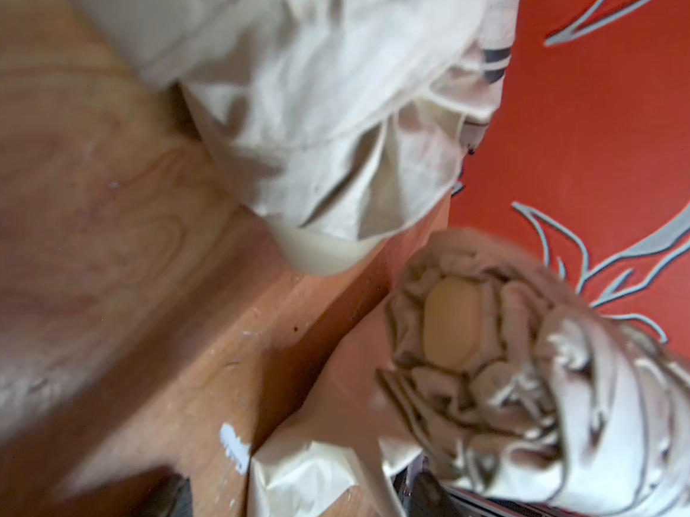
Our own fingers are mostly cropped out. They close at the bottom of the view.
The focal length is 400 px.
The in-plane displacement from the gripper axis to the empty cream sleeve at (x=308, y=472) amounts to 0.4 cm right and 3.6 cm down.
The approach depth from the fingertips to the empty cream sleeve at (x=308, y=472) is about 3.2 cm.
